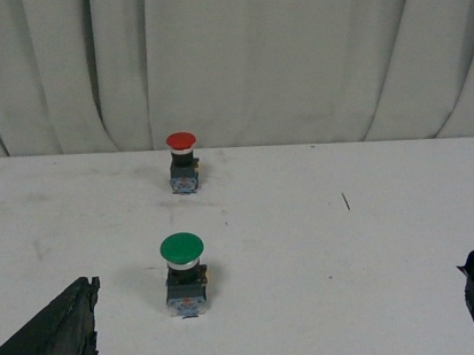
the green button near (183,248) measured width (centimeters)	4
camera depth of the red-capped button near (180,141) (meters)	0.58
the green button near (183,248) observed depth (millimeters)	395
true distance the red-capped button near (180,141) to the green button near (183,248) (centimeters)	21
